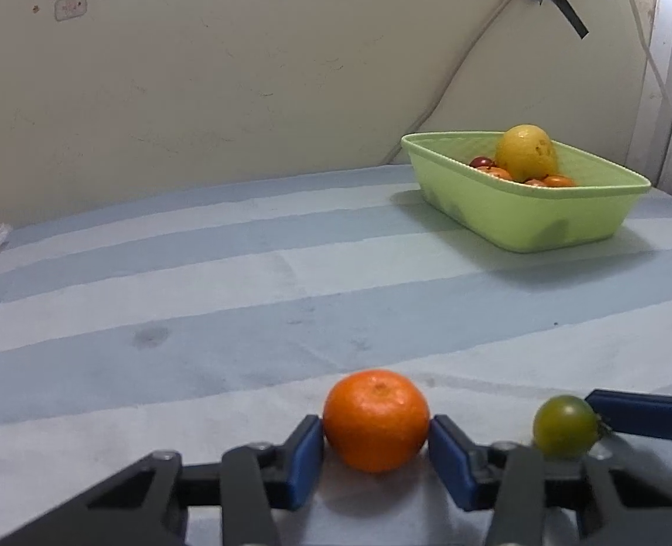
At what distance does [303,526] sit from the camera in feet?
0.425

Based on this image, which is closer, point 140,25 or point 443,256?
point 443,256

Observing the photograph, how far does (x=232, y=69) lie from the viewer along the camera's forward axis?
39.1 cm

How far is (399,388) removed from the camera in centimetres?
14.6

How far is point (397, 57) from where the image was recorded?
0.428 metres

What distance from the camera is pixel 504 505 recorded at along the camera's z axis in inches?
2.67

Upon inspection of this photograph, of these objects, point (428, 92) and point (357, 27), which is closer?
point (357, 27)

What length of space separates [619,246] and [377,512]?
0.956 feet

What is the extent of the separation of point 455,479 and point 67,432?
166 mm

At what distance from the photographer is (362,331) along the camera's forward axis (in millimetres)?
217

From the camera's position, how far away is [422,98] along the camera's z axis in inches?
18.15

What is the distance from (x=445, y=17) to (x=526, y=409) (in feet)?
1.392

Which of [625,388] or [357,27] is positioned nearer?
[625,388]

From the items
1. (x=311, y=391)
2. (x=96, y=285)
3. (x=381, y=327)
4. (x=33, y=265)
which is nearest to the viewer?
(x=311, y=391)

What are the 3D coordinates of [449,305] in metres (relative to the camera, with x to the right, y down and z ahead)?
(0.062, 0.017, 0.233)

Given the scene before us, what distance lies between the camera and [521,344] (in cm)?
20.3

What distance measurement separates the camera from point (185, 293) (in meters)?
0.251

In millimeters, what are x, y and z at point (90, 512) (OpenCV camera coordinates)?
(-46, 41, 61)

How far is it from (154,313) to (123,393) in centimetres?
6.2

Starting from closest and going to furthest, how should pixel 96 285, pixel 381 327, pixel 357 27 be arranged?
pixel 381 327
pixel 96 285
pixel 357 27

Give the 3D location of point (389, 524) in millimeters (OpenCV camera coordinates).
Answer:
(17, 84, 128)

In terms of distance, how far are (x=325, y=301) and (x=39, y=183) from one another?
357 millimetres

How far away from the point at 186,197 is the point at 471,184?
0.272m
